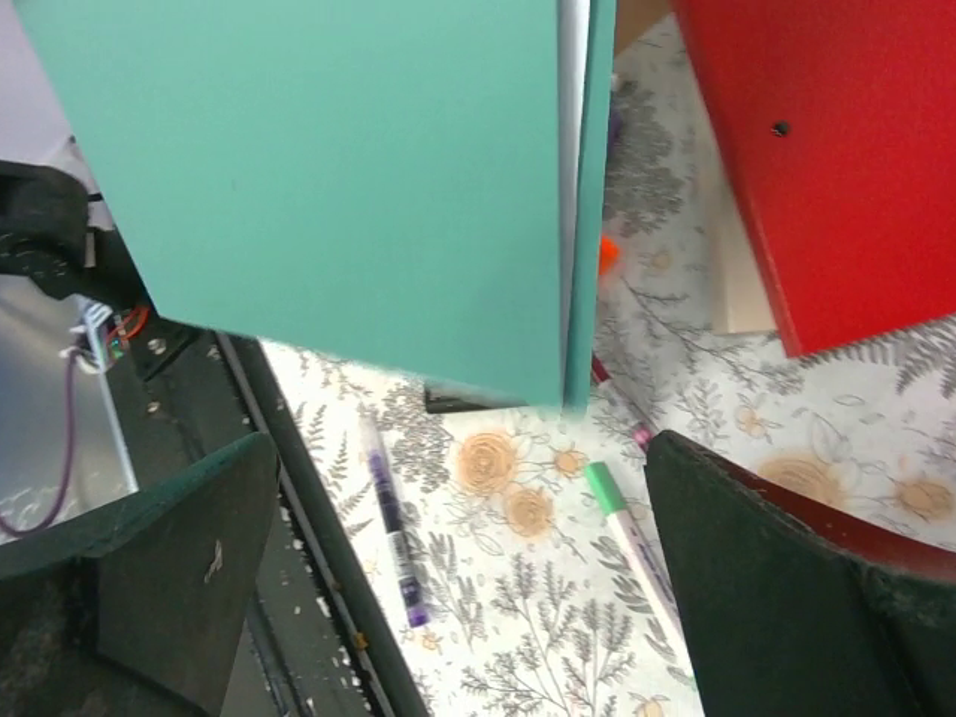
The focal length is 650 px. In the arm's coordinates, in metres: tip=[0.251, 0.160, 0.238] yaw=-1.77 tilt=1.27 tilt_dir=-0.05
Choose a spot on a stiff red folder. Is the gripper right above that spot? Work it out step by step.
Stiff red folder: pixel (899, 108)
Spot straight below the gripper: (660, 535)
Gap right in the image ≈ 0.143 m
Gap up in the image ≈ 0.183 m
Image right, in the arm's axes = (cos(yaw), sin(yaw)) = (cos(-1.77), sin(-1.77)) = (-0.198, -0.980)
Image up, in the arm's axes = (-sin(yaw), cos(yaw)) = (0.980, -0.198)
Move = gap right * image right + gap up * image up = 0.143 * (-0.198, -0.980) + 0.183 * (0.980, -0.198) = (0.151, -0.176) m
New position = tip + move = (0.251, 0.160) + (0.151, -0.176) = (0.402, -0.016) m
Length of the move = sqrt(0.151^2 + (-0.176)^2) = 0.232 m
Lined up (within 0.02 m)? 0.232 >= 0.02, so no
